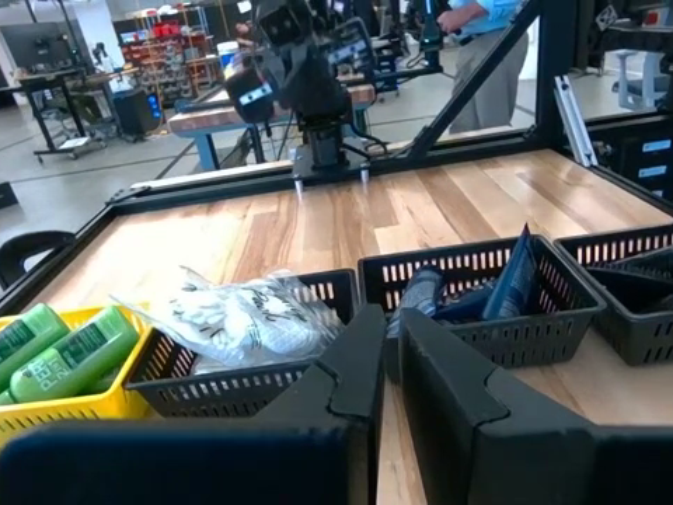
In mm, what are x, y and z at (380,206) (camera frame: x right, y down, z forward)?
(62, -63, 631)

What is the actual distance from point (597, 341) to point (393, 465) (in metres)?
0.177

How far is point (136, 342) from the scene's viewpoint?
1.080 feet

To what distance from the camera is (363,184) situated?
72.2 cm

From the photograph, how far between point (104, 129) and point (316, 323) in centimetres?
463.3

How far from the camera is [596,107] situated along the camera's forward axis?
2.730 meters

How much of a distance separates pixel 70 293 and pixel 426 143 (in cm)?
54.9

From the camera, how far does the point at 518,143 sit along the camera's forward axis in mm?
736

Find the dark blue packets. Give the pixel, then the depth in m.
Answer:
(512, 274), 0.329 m

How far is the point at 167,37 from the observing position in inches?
152.93

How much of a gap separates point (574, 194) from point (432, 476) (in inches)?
22.54

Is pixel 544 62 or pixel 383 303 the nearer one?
pixel 383 303

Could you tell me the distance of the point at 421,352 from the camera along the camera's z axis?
8.1 centimetres

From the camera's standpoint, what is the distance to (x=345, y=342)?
8.3 cm

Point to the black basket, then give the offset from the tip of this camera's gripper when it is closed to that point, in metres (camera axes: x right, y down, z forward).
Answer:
(227, 382), offset (-0.082, 0.062, 0.180)

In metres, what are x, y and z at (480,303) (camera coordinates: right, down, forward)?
(0.107, 0.038, 0.333)

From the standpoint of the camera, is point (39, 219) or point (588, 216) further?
point (39, 219)

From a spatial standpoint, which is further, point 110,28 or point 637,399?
point 110,28

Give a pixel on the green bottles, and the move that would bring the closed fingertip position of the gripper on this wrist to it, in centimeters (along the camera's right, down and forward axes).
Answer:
(42, 359), offset (-21.0, 5.2, 19.8)

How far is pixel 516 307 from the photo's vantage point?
317 millimetres
